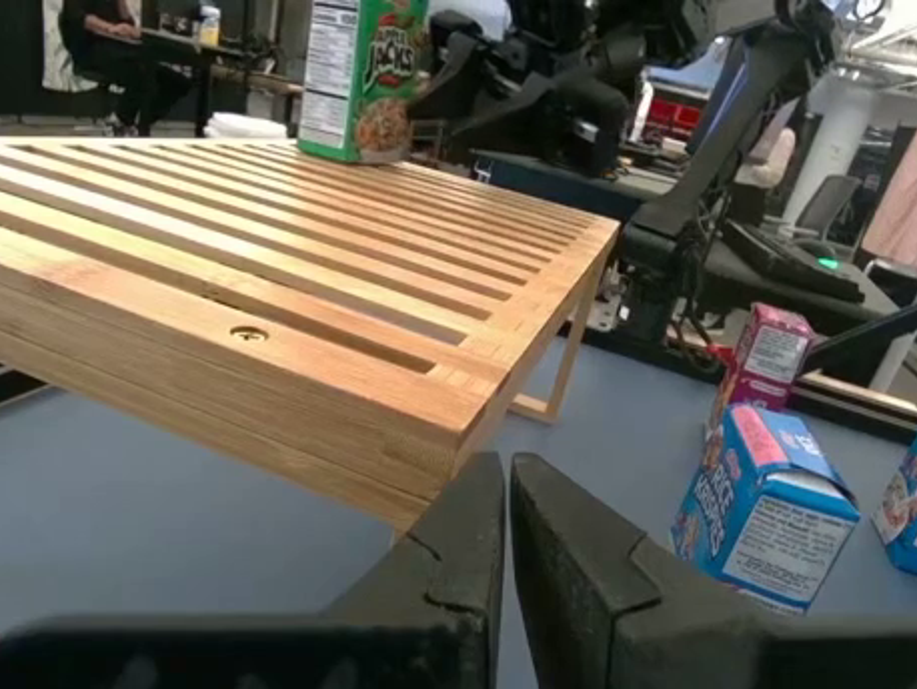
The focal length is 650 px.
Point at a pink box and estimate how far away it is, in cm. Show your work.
Pixel: (777, 333)
Opposite edges: (731, 364), (790, 387)
Apparent size = sqrt((790 - 731)^2 + (387 - 364)^2) = 63 px
True size: about 4.7 cm
Depth = focal length * true size / apparent size = 650 * 4.7 / 63 = 48.5 cm
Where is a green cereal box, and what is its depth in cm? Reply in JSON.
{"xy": [369, 41], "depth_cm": 40.1}
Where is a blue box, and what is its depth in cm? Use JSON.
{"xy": [769, 513], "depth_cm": 24.8}
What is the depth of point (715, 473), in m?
0.297
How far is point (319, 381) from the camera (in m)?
0.134
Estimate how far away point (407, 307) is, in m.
0.189
